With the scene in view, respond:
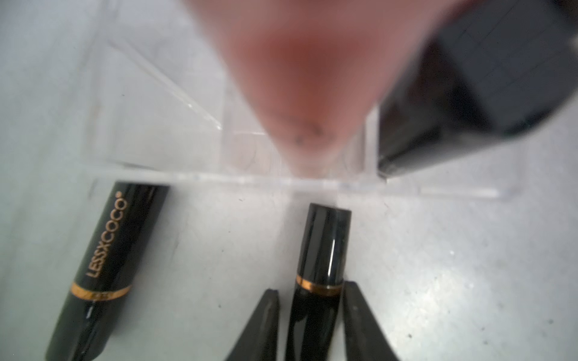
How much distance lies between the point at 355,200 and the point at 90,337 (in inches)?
4.99

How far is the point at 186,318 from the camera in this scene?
0.095 meters

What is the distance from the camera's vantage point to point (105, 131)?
10.1 centimetres

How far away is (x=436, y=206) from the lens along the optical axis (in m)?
0.095

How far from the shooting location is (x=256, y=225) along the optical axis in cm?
9.7

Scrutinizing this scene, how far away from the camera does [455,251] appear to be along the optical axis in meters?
0.094

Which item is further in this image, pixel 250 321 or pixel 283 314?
pixel 283 314

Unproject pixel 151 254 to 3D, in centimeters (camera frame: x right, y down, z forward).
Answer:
(-7.2, 3.3, 9.8)

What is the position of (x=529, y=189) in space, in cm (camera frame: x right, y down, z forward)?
(10.7, 0.3, 9.4)

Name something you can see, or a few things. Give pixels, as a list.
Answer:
- gold band (319, 286)

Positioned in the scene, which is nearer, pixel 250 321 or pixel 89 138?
pixel 250 321

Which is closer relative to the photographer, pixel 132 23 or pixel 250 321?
pixel 250 321

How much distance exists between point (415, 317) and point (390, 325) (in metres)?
0.012

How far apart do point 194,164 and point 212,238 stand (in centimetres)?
3.5

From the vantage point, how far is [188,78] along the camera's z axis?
101 mm

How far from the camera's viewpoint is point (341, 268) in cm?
8.4

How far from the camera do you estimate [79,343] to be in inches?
3.29

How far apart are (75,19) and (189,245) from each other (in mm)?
122
